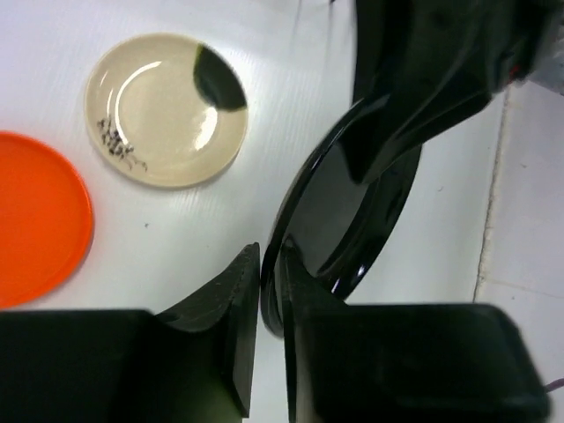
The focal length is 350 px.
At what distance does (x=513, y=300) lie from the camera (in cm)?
44.7

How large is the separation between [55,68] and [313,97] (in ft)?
0.85

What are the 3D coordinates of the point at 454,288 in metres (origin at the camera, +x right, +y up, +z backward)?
(0.212, -0.096, -0.430)

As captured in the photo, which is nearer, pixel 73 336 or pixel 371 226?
pixel 73 336

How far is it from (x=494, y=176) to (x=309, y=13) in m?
0.32

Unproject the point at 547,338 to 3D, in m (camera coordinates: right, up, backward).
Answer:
(0.351, -0.170, -0.458)

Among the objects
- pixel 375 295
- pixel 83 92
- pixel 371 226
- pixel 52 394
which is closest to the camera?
pixel 52 394

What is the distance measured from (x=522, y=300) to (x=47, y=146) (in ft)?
1.88

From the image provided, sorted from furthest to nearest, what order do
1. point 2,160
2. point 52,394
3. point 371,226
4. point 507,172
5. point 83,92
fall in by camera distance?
point 507,172 > point 83,92 > point 2,160 > point 371,226 > point 52,394

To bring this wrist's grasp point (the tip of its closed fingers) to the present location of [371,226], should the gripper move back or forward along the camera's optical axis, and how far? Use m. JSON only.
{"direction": "forward", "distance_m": 0.076}

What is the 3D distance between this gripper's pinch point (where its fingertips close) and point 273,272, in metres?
0.008

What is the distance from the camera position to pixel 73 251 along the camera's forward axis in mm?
313

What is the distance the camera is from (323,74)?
0.40 meters

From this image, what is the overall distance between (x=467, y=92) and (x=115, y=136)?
11.98 inches

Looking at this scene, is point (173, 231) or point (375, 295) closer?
point (173, 231)

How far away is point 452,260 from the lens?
16.98 inches

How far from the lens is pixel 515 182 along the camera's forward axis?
1.508 ft

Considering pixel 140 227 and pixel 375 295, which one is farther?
pixel 375 295

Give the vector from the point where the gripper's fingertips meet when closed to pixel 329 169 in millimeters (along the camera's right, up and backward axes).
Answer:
(28, 39, -15)

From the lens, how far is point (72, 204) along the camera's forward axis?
1.034ft

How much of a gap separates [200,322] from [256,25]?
38.4cm

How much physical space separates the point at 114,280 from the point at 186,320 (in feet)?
0.97

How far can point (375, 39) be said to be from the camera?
0.14 m

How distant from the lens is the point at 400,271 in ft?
1.35

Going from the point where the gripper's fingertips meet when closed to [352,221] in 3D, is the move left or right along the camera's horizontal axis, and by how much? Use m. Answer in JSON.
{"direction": "right", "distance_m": 0.049}

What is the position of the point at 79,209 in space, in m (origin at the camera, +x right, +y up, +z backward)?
(-0.189, 0.002, -0.316)

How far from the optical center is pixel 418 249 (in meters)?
0.42
